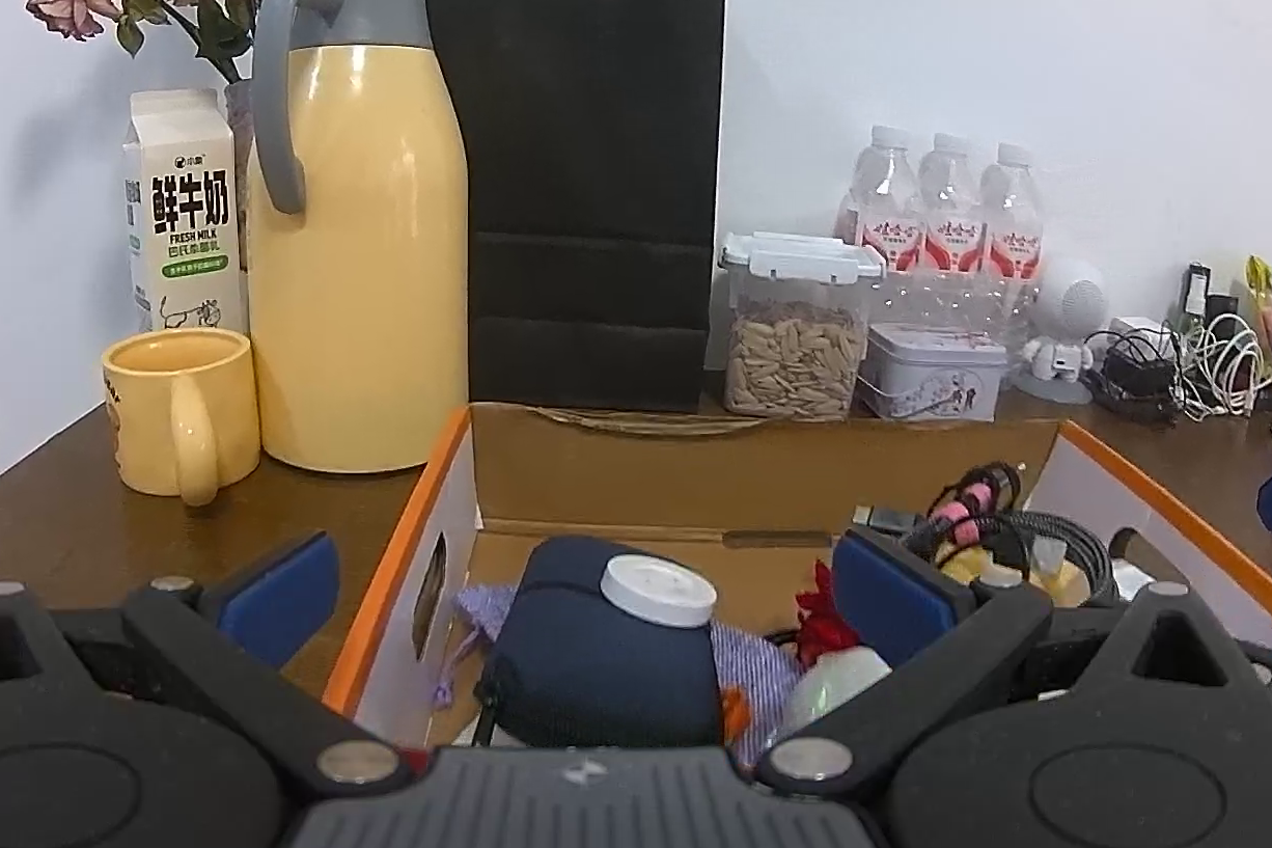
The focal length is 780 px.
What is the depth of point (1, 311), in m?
0.687
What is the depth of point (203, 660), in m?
0.073
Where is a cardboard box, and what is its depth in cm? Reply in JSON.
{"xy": [745, 501], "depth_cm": 38.6}
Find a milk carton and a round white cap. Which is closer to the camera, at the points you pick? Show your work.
Milk carton: at (180, 145), depth ≈ 47.4 cm
Round white cap: at (658, 591), depth ≈ 25.5 cm
Depths: 25.5 < 47.4
Answer: round white cap
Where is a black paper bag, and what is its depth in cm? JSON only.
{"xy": [583, 75], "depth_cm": 52.8}
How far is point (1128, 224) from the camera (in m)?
0.651
